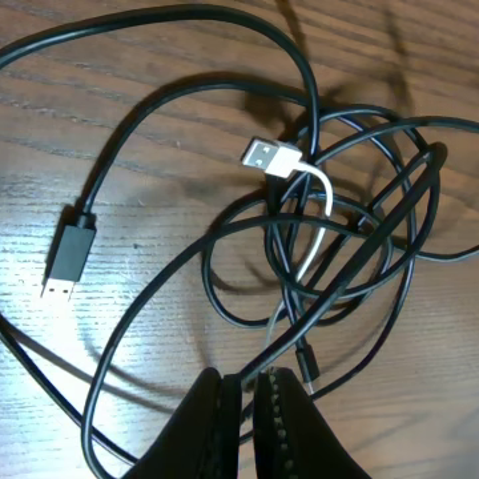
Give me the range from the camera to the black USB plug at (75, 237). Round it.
About 0.19 m.
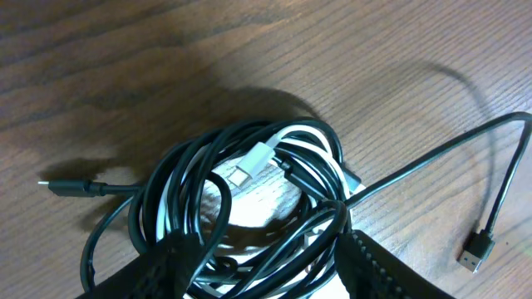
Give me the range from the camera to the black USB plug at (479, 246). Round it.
About 0.22 m.
